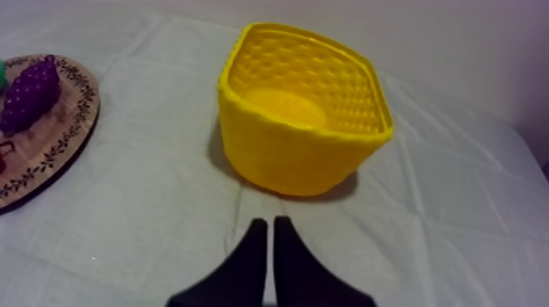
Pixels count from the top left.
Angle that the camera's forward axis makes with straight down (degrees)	46 degrees
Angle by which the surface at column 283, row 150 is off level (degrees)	83 degrees
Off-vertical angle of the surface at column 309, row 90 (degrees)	19 degrees
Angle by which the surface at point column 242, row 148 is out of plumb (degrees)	10 degrees
